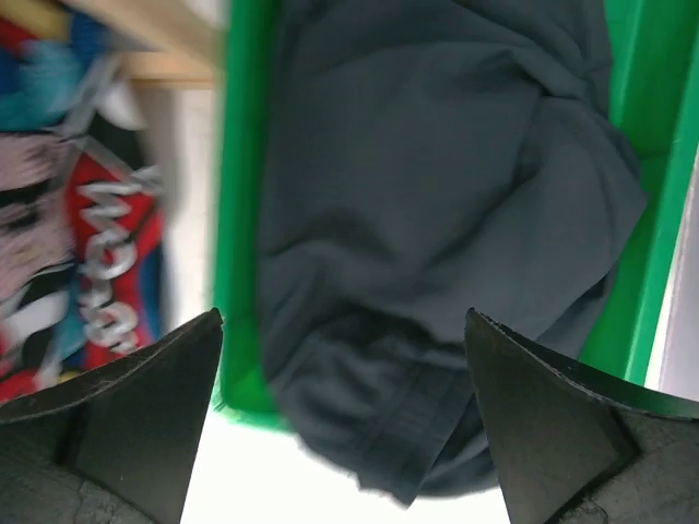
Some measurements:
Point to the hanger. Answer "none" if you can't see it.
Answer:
none
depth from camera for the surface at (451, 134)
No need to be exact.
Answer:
0.24 meters
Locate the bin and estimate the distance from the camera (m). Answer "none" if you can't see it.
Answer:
(243, 197), 0.26 meters
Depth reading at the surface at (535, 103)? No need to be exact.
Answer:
0.24 meters
